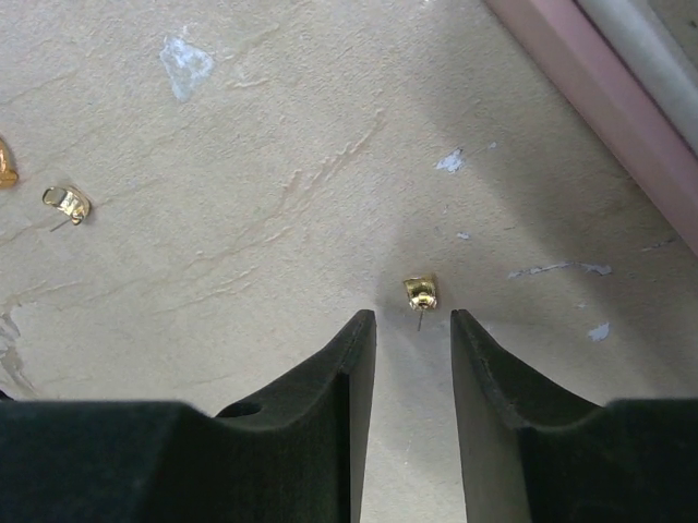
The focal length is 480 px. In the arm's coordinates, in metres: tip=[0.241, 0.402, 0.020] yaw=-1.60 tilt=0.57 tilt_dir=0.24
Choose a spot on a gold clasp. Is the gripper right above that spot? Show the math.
Gold clasp: pixel (1, 180)
Going straight down, the gripper lands at: (415, 308)
Gap right in the picture: about -0.150 m
Gap up in the picture: about 0.038 m
Picture right, in the arm's axes = (cos(yaw), sin(yaw)) = (cos(-1.60), sin(-1.60)) = (-0.029, -1.000)
Picture up, in the arm's axes = (-sin(yaw), cos(yaw)) = (1.000, -0.029)
Move = gap right * picture right + gap up * picture up = -0.150 * (-0.029, -1.000) + 0.038 * (1.000, -0.029) = (0.042, 0.149) m
Target = tip + move = (0.241, 0.402) + (0.042, 0.149) = (0.283, 0.551) m
Length of the move = sqrt(0.042^2 + 0.149^2) = 0.155 m
Lined up (within 0.02 m)? 0.155 >= 0.02, so no
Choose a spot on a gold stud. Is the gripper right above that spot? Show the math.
Gold stud: pixel (65, 198)
Going straight down, the gripper lands at: (415, 308)
Gap right in the picture: about -0.126 m
Gap up in the picture: about 0.032 m
Picture right, in the arm's axes = (cos(yaw), sin(yaw)) = (cos(-1.60), sin(-1.60)) = (-0.029, -1.000)
Picture up, in the arm's axes = (-sin(yaw), cos(yaw)) = (1.000, -0.029)
Move = gap right * picture right + gap up * picture up = -0.126 * (-0.029, -1.000) + 0.032 * (1.000, -0.029) = (0.036, 0.125) m
Target = tip + move = (0.241, 0.402) + (0.036, 0.125) = (0.277, 0.527) m
Length of the move = sqrt(0.036^2 + 0.125^2) = 0.130 m
Lined up (within 0.02 m)? 0.130 >= 0.02, so no
